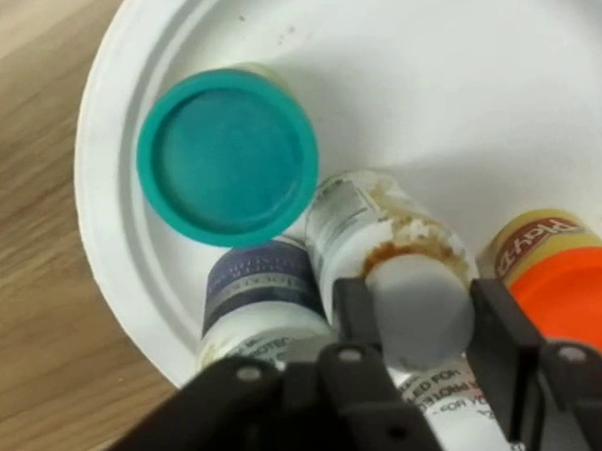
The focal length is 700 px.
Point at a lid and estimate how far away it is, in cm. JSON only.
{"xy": [226, 152], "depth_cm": 19.8}
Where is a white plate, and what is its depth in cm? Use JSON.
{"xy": [479, 17], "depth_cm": 22.7}
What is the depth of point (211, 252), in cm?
26.5
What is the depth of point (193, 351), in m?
0.27
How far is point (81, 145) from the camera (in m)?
0.23
